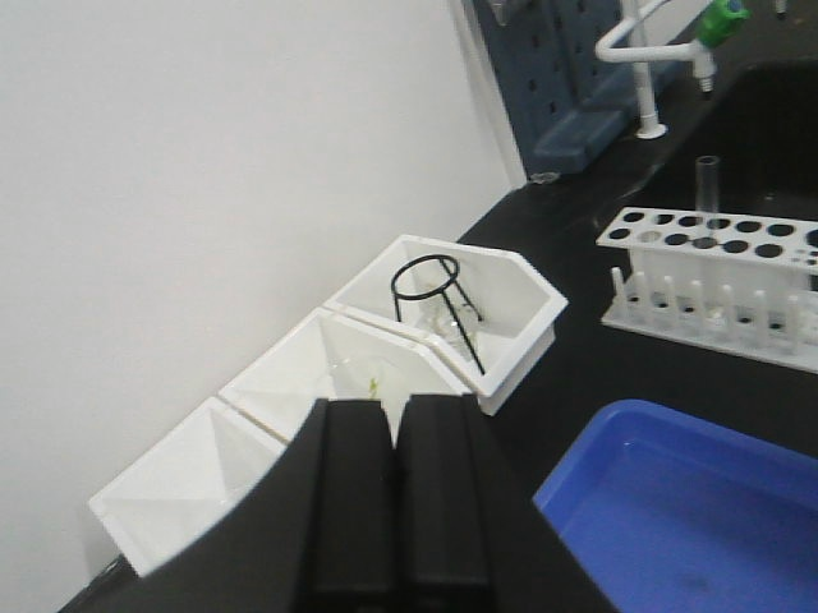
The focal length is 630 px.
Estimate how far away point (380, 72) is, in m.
0.84
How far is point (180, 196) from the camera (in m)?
0.69
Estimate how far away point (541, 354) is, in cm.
72.2
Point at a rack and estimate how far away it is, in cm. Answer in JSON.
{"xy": [709, 276], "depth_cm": 61.8}
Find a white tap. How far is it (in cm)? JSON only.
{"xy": [639, 58], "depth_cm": 83.4}
